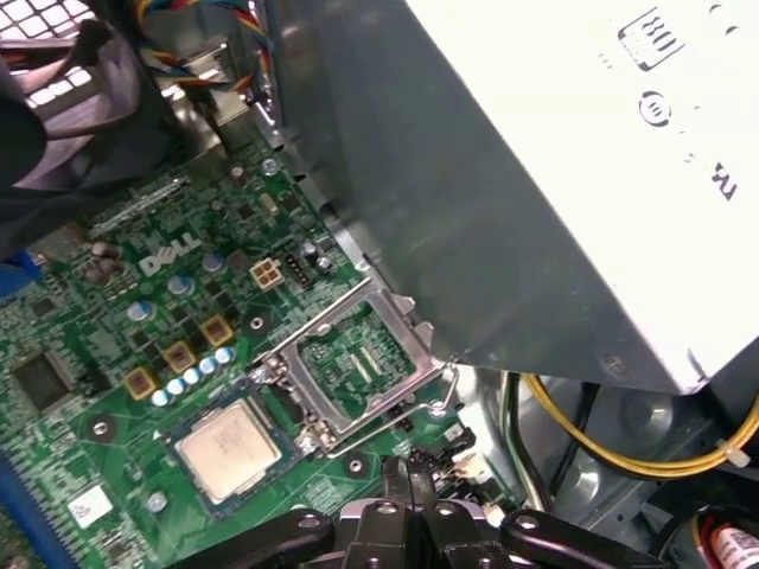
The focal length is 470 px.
in camera coordinates (x forward, y left, z up), what is the position of the white label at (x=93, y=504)? use cm.
Answer: (18.6, 11.5, -8.6)
